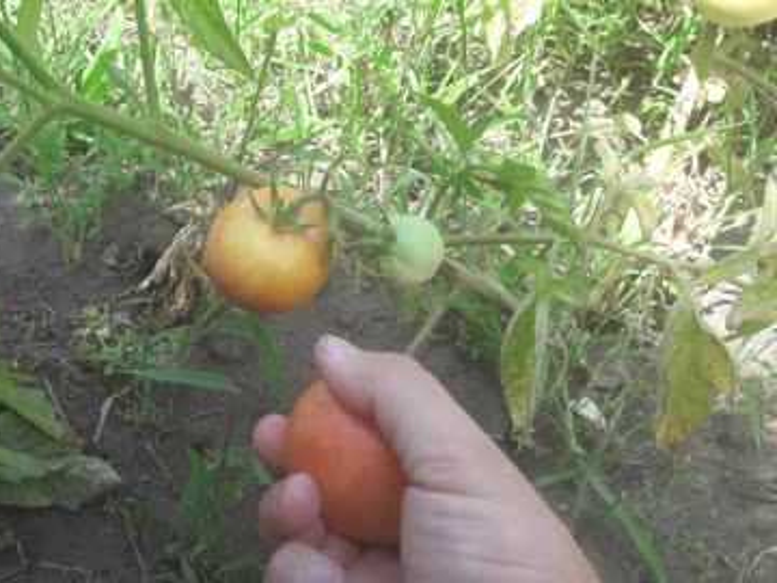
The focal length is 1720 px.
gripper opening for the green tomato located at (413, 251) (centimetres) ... 2.2
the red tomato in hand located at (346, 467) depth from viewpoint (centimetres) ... 54.2
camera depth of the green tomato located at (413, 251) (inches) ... 21.4
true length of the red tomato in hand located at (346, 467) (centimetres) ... 5.6
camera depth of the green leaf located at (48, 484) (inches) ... 25.1
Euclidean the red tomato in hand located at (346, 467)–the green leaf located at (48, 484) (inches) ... 5.7
